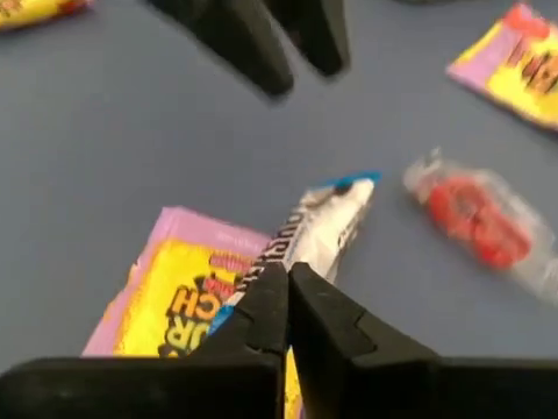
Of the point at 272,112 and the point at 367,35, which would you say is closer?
the point at 272,112

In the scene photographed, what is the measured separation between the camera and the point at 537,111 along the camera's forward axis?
20.6 centimetres

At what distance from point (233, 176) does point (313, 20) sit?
7.9 centimetres

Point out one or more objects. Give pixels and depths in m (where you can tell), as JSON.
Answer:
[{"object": "yellow-and-pink packet", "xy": [185, 305], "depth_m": 0.137}, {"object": "clear-wrapped red sweet", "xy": [484, 225]}, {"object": "slim blue-and-white bar", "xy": [313, 228], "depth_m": 0.138}]

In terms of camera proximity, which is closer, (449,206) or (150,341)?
(150,341)

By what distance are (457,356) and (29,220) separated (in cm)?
18.5

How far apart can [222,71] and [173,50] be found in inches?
1.39

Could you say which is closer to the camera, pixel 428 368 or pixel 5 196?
pixel 428 368

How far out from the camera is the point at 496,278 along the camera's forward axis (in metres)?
0.160

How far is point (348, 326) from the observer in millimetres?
68

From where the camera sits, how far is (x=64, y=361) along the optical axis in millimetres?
33

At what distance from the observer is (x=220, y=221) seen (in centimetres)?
16.3

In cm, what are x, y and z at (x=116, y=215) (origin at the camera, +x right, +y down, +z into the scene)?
(-7.2, 0.3, 16.2)

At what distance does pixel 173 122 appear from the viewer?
0.631 feet

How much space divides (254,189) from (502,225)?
0.105m

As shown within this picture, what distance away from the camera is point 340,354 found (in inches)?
2.42

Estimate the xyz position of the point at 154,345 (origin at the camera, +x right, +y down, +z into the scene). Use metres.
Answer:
(-0.044, 0.047, 0.128)

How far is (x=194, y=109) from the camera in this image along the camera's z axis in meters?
0.198
